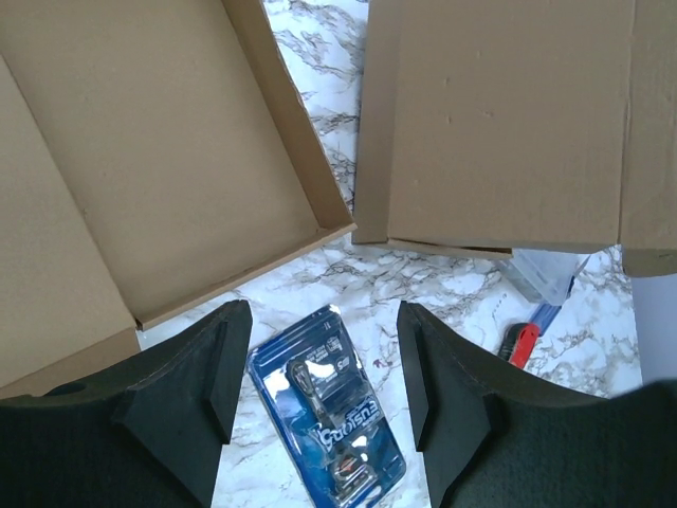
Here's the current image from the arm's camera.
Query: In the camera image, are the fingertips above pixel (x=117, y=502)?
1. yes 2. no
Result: 1
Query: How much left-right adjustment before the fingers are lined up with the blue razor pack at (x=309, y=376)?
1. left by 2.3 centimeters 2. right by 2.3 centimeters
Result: 1
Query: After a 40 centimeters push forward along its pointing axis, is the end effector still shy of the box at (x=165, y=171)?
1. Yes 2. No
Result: 2
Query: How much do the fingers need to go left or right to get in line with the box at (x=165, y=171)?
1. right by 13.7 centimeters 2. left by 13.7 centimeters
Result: 2
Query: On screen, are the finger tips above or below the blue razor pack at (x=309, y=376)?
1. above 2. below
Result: 1
